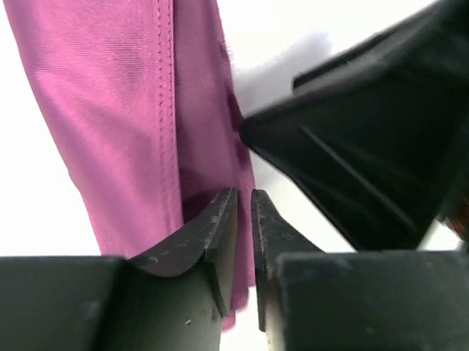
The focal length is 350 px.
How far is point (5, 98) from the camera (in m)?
0.155
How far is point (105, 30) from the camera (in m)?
0.149
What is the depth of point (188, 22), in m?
0.156
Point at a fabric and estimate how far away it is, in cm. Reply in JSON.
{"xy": [114, 19], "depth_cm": 14.9}
